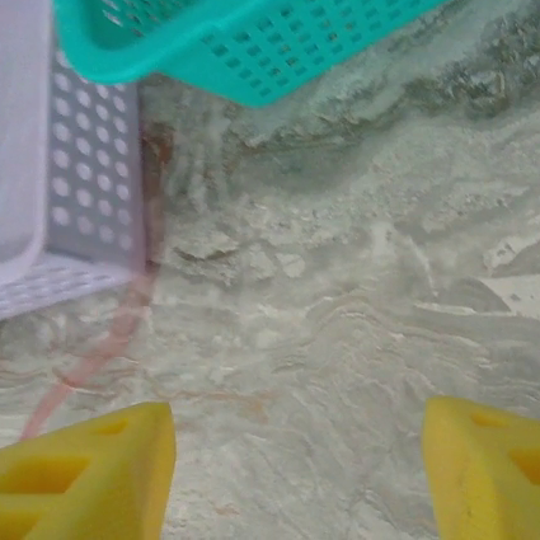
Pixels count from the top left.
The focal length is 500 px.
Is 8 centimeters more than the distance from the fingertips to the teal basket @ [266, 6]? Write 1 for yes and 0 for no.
0
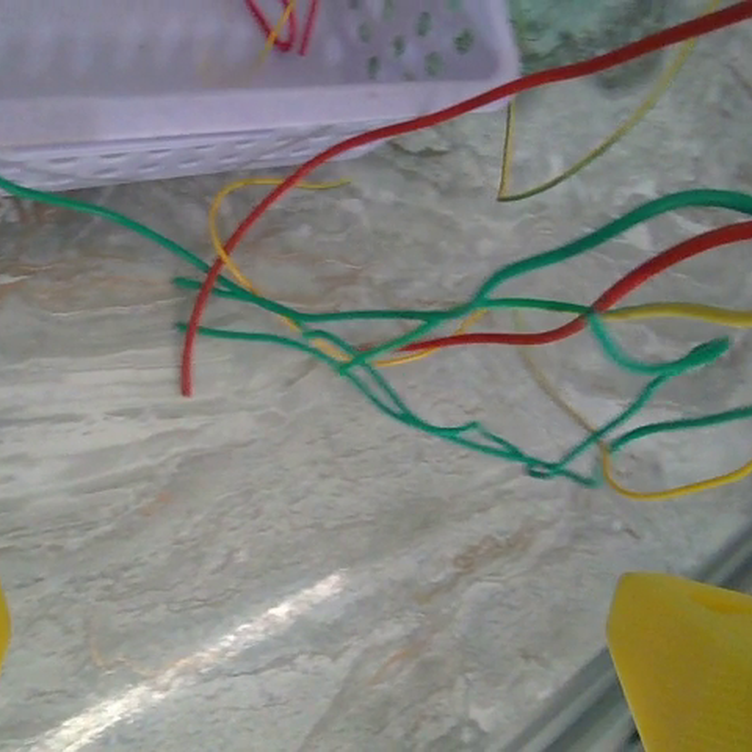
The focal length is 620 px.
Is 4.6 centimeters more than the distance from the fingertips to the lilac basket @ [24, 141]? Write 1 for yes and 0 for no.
0
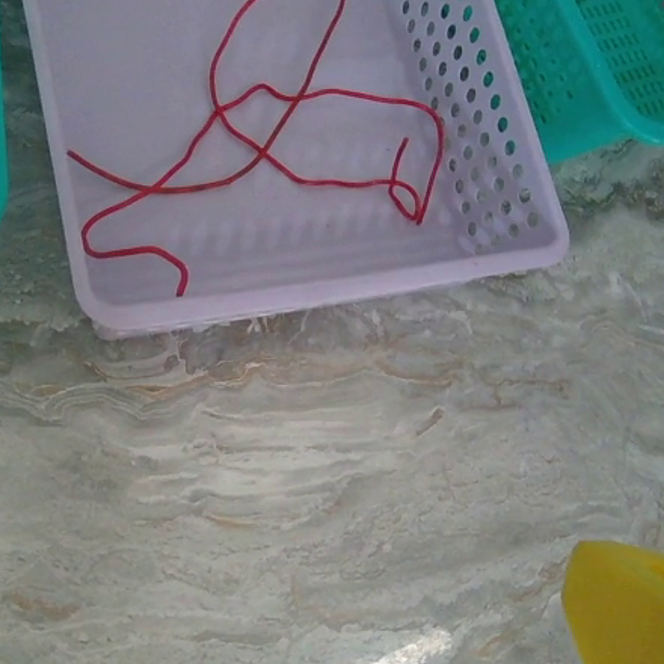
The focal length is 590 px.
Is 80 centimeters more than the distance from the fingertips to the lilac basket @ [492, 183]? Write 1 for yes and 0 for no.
1
